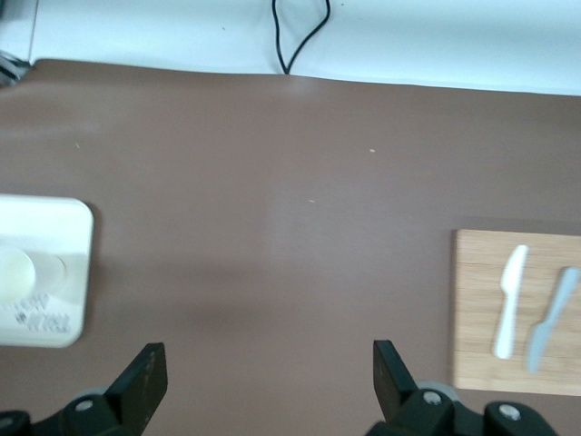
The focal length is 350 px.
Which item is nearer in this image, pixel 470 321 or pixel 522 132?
pixel 470 321

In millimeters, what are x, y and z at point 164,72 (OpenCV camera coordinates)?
(-208, -240, 568)

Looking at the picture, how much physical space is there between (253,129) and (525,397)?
587mm

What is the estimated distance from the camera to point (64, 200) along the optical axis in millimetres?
542

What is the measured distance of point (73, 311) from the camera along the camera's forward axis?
0.530 metres

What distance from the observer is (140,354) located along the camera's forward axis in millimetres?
135

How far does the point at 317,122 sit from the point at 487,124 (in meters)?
0.277

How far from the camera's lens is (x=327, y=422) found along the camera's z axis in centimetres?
52.3

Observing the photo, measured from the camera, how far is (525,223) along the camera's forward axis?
21.77 inches

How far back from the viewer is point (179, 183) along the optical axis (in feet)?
1.814

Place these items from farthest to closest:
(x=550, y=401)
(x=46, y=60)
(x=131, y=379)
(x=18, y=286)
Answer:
(x=46, y=60), (x=550, y=401), (x=18, y=286), (x=131, y=379)

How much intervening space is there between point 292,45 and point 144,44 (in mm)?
244

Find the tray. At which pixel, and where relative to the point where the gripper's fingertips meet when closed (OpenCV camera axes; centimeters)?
[63, 227], offset (-34.7, -4.7, 37.8)

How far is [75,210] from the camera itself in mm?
543

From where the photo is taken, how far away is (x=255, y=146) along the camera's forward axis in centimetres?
55.9

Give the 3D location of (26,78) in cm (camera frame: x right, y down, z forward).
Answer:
(-43.1, -22.8, 56.4)

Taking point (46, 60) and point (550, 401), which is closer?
point (550, 401)

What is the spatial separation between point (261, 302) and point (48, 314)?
325mm
